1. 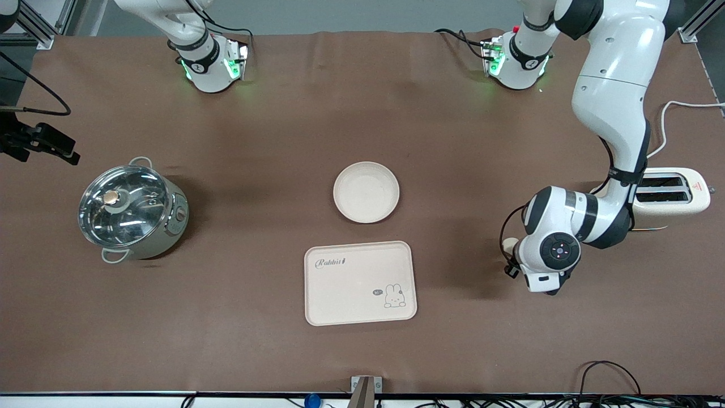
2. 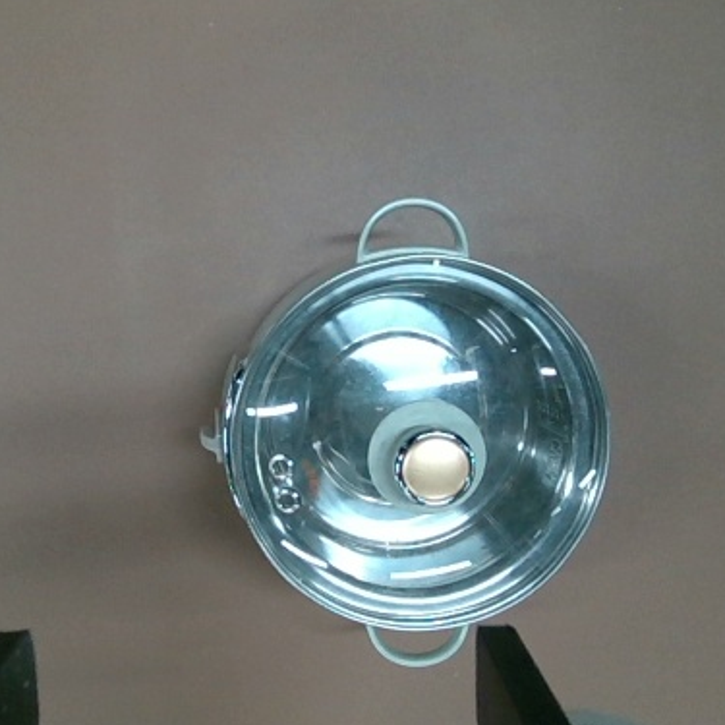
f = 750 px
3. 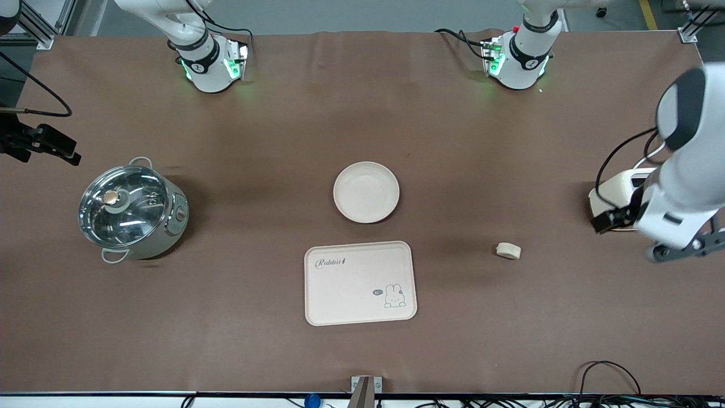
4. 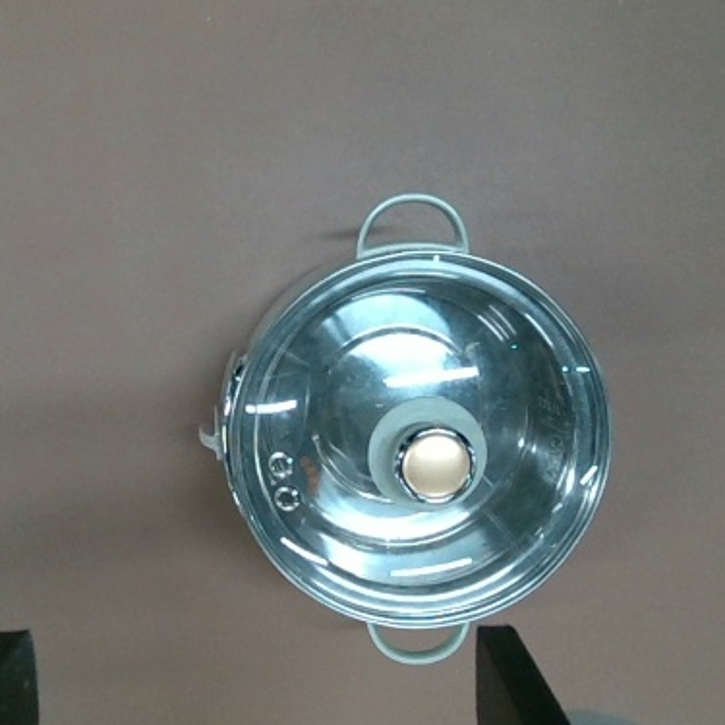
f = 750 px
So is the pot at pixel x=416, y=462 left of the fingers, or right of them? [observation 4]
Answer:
right
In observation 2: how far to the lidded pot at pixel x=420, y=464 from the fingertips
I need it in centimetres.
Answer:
26.3
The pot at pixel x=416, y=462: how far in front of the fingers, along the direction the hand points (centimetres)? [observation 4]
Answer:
24.8
